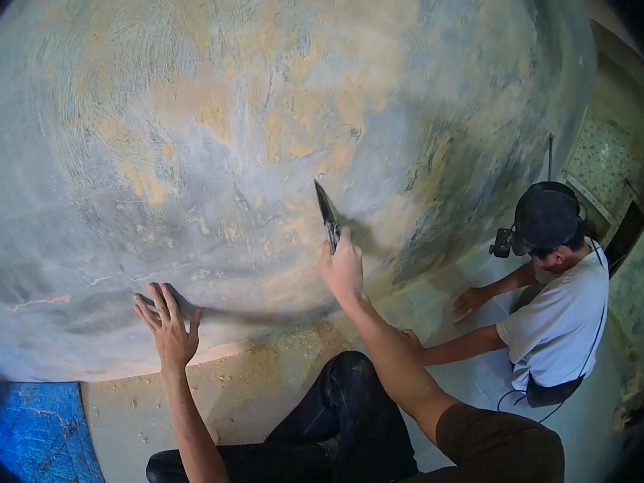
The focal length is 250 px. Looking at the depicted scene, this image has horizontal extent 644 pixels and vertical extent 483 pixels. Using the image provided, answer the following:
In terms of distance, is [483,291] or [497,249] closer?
[497,249]

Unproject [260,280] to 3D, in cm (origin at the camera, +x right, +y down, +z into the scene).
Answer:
(-12.1, 7.7, 47.7)

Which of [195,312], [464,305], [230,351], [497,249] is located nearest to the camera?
[195,312]

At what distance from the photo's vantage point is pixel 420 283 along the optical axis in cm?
96.5

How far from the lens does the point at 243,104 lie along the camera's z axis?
24.3 centimetres

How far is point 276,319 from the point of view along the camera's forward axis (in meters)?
0.617

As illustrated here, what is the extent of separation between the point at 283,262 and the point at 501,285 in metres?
0.993

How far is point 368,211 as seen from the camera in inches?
19.05

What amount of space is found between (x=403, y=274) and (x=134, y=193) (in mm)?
815

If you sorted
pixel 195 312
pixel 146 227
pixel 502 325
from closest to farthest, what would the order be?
pixel 146 227
pixel 195 312
pixel 502 325

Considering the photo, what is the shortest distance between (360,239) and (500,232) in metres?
0.447

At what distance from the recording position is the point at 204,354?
59.1 centimetres

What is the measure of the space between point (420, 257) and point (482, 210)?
0.357 m

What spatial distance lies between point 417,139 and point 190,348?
577mm

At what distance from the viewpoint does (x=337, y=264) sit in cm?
41.1

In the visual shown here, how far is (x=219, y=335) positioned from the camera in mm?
558

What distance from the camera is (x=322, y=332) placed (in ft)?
2.456

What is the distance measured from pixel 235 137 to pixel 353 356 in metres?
0.539

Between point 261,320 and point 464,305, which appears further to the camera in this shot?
point 464,305

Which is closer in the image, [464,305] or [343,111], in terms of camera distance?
[343,111]

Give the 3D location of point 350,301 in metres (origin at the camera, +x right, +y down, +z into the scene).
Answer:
(0.048, 0.102, 0.410)

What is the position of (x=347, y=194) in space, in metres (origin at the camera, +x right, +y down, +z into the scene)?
(0.045, -0.081, 0.423)

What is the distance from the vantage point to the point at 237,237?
376 millimetres
